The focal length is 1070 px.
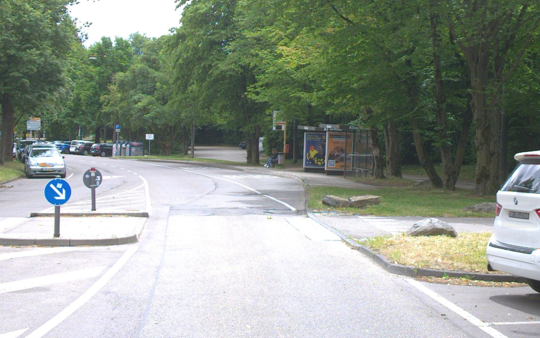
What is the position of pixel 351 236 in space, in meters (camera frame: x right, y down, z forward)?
(1.35, 1.12, 17.82)

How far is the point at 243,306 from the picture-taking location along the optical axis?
33.9ft

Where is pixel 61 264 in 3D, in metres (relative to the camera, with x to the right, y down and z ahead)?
(-2.66, 1.21, 13.68)

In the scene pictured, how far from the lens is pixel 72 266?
1341 centimetres

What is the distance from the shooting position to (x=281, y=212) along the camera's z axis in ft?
80.3

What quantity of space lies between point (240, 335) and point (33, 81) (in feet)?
153

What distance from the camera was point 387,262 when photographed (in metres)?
13.9

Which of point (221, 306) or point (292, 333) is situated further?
point (221, 306)

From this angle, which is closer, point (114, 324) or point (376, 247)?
point (114, 324)

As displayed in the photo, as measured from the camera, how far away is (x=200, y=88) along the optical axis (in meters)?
78.5

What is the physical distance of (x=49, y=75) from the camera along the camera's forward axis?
5680 centimetres

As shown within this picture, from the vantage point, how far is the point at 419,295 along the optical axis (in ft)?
37.3

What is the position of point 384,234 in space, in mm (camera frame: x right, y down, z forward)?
(1981, 1117, 18465)

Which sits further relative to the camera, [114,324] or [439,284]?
[439,284]

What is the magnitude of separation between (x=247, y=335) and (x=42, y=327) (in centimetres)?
175

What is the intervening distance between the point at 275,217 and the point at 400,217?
269 centimetres

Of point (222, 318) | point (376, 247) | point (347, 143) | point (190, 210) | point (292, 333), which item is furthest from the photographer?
point (347, 143)

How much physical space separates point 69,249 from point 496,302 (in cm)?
698

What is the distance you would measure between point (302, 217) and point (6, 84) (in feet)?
114

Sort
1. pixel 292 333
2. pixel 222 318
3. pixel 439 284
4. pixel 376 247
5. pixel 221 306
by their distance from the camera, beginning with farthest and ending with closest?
pixel 376 247 → pixel 439 284 → pixel 221 306 → pixel 222 318 → pixel 292 333

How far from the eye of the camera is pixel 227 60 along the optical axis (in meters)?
69.5

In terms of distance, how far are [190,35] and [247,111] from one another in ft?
23.3

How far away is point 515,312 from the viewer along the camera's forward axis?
34.0ft
